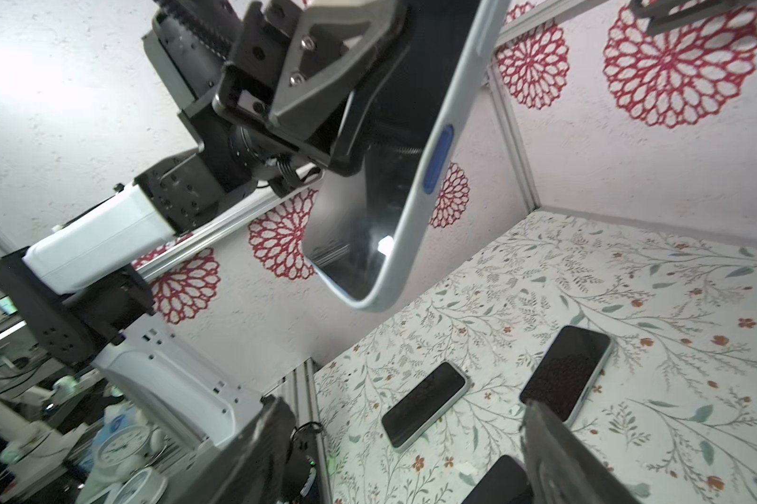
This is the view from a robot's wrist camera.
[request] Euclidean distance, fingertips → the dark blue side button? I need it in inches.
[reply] approx 3 inches
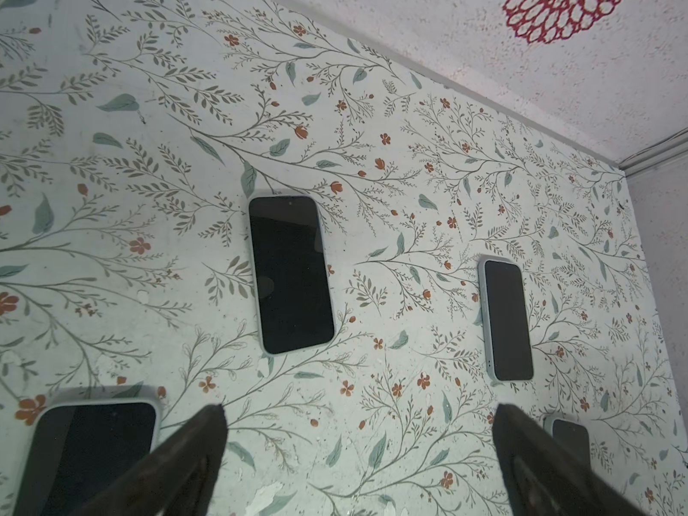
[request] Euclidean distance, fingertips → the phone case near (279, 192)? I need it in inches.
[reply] approx 11 inches
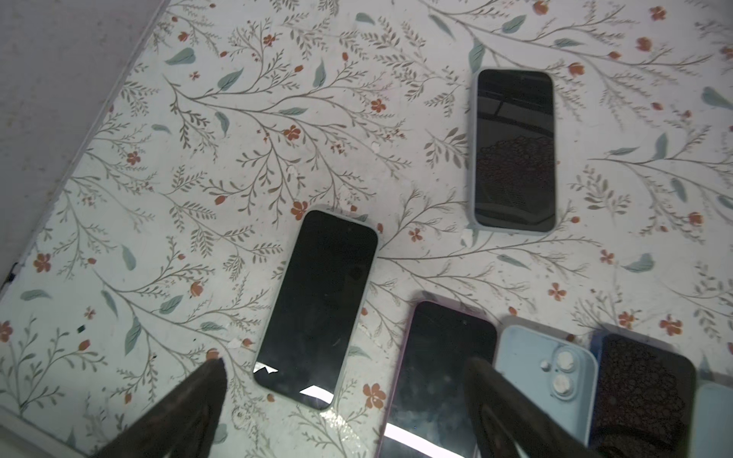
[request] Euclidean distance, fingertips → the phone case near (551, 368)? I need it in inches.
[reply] approx 9 inches
